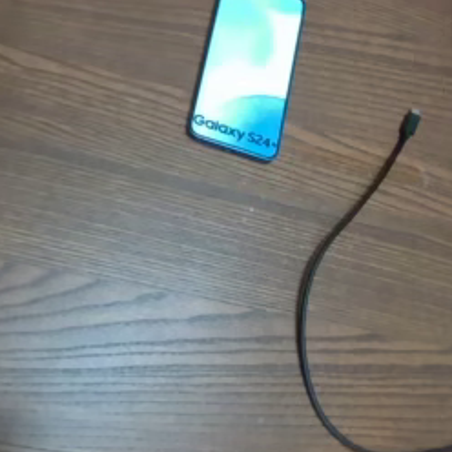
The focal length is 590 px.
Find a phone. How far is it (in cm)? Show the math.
Location: (245, 81)
Edges: (204, 57), (291, 77)
Size in pixels = sqrt((291 - 204)**2 + (77 - 57)**2) = 89 px
Real size ~ 7.5 cm
Depth = focal length * real size / size in pixels = 590 * 7.5 / 89 = 49.7 cm
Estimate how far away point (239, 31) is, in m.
0.48
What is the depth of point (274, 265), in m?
0.46
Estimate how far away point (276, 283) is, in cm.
46.0
